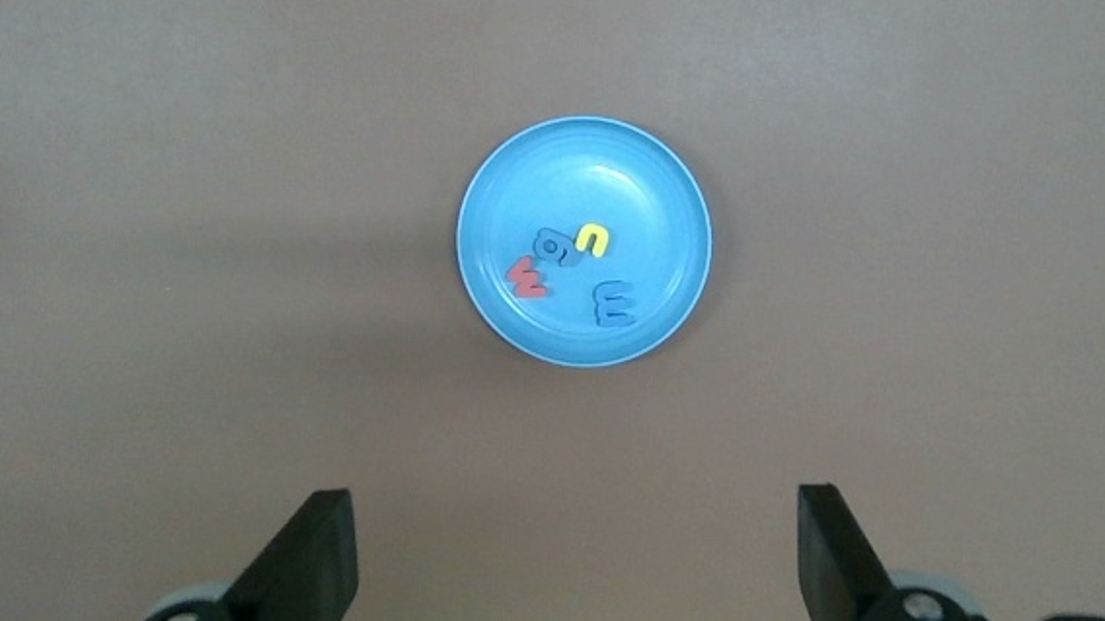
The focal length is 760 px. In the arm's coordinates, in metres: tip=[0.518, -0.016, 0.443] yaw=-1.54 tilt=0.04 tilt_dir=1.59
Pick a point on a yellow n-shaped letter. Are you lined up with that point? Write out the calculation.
Yellow n-shaped letter: at (595, 234)
Where the gripper would land: (631, 234)
Offset right in the image ≈ -0.028 m
Offset up in the image ≈ 0.000 m
Image right, in the arm's axes = (cos(yaw), sin(yaw)) = (cos(-1.54), sin(-1.54)) = (0.031, -1.000)
Image up, in the arm's axes = (-sin(yaw), cos(yaw)) = (1.000, 0.031)
Move = offset right × image right + offset up × image up = -0.028 × (0.031, -1.000) + 0.000 × (1.000, 0.031) = (-0.001, 0.028) m
Target = tip + move = (0.518, -0.016) + (-0.001, 0.028) = (0.517, 0.012) m
Length of the move = √((-0.001)² + 0.028²) = 0.028 m
Lined up (within 0.02 m)? 0.028 ≥ 0.02, so no
